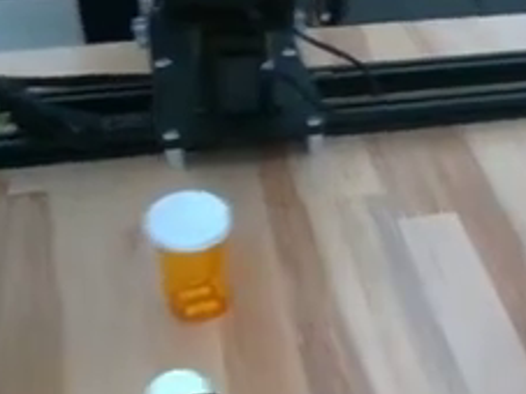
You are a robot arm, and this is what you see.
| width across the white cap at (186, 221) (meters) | 0.05 |
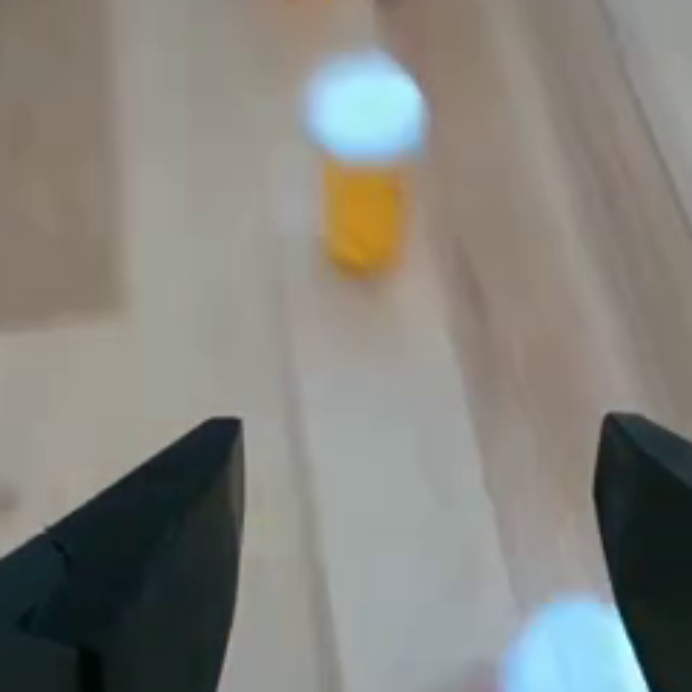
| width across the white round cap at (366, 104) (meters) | 0.03 |
